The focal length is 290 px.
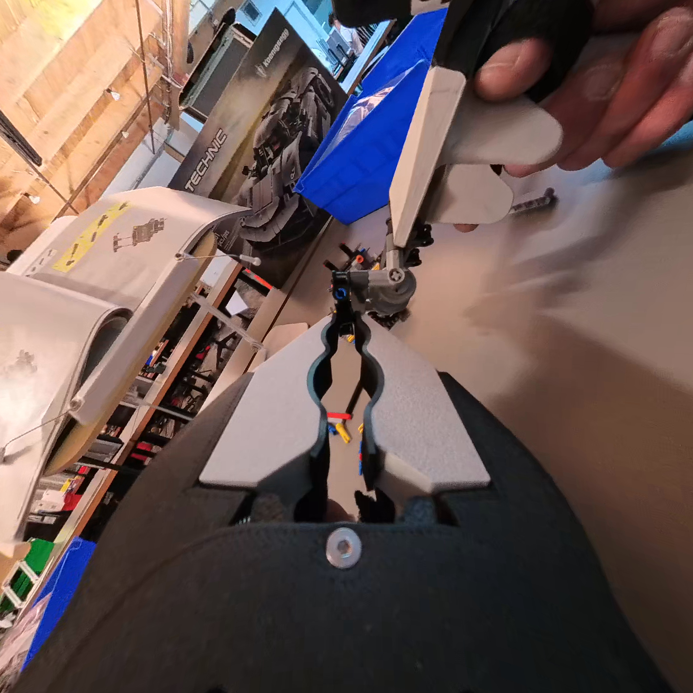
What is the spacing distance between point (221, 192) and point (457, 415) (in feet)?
1.990

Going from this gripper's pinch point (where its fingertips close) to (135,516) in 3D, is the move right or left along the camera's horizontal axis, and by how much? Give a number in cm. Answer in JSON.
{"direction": "left", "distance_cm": 4.2}

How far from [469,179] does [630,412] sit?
0.459 ft

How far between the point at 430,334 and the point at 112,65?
638.9cm

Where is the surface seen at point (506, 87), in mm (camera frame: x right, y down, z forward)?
(61, -99, 111)

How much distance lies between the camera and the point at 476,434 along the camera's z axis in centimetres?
7.4

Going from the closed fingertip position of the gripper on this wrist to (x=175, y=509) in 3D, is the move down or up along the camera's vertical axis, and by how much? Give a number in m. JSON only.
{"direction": "down", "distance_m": 0.048}

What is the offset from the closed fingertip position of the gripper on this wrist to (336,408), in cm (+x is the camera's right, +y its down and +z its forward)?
(-0.9, 7.3, 11.8)

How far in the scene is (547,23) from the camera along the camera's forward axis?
4.11 inches

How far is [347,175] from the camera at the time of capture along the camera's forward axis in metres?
0.383

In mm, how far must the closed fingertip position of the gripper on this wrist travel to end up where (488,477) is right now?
103

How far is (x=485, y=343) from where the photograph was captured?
183mm

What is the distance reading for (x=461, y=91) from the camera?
109 mm

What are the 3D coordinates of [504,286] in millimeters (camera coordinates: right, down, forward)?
(105, -40, 194)

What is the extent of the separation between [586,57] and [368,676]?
21.8cm

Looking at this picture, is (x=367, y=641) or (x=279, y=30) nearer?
(x=367, y=641)

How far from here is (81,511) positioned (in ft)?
5.350

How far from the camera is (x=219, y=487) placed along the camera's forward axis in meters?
0.062

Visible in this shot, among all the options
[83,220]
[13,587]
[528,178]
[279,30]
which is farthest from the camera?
[13,587]

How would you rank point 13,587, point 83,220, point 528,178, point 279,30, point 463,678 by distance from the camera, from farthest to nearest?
1. point 13,587
2. point 279,30
3. point 83,220
4. point 528,178
5. point 463,678

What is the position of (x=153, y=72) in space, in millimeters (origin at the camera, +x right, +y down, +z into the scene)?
(-3278, -4643, 4931)

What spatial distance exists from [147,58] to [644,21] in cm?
724.0

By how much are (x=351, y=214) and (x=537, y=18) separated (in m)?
0.379

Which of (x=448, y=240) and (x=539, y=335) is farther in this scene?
(x=448, y=240)

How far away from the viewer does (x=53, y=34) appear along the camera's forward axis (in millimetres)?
3125

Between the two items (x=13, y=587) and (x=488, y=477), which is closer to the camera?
(x=488, y=477)

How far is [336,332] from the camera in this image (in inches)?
4.98
